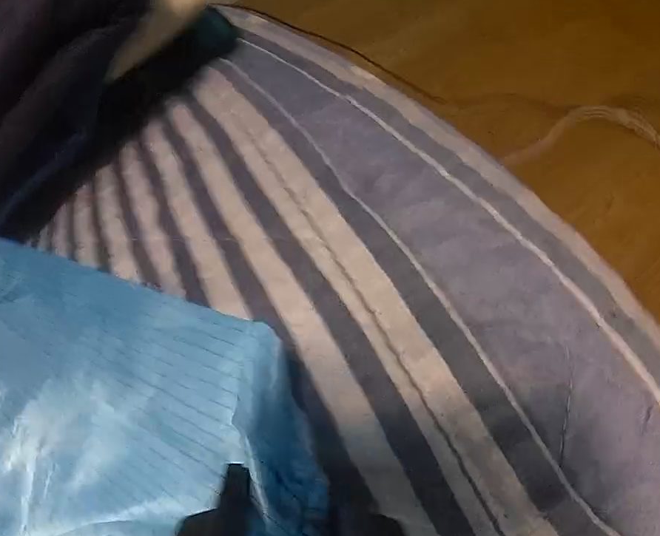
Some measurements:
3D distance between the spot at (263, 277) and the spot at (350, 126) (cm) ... 8.9
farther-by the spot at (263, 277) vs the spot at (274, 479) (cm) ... 6.8
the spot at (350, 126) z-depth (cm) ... 21.6
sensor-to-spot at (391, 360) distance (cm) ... 14.5
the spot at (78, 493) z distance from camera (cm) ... 14.2
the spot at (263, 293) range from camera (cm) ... 18.0
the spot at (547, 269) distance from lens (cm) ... 14.2
